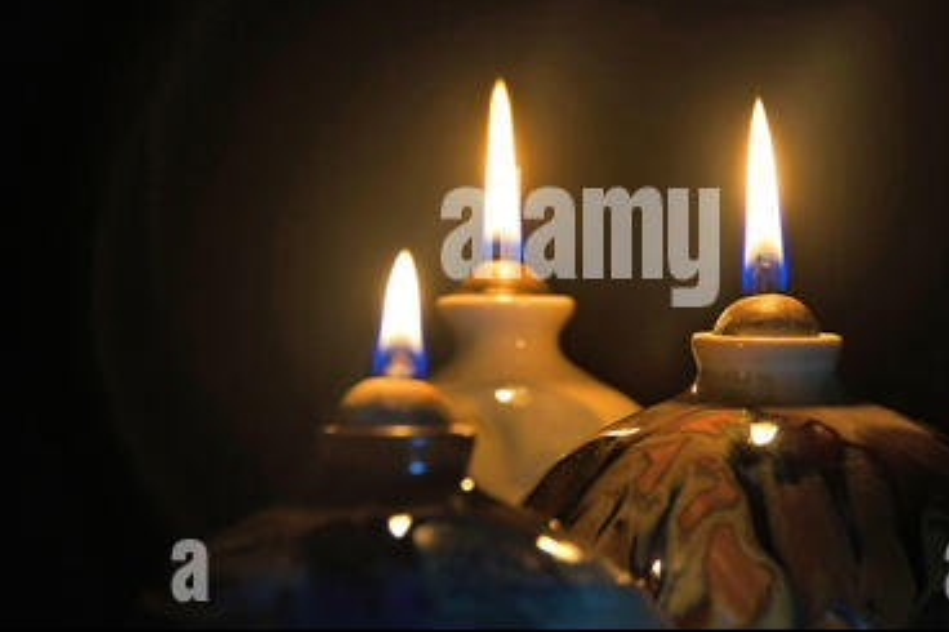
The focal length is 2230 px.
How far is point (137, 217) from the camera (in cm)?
47.1
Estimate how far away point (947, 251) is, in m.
0.486
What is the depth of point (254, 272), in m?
0.480
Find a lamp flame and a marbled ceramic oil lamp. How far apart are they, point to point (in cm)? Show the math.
Lamp flame: pixel (762, 212), depth ≈ 39.6 cm
Marbled ceramic oil lamp: pixel (787, 483), depth ≈ 34.6 cm
Offset across the image ≈ 4.3 cm
Depth offset = 39.6 − 34.6 = 5.0 cm
Straight-line distance = √(offset across the image² + depth offset²) = √(4.3² + 5.0²) = 6.6 cm
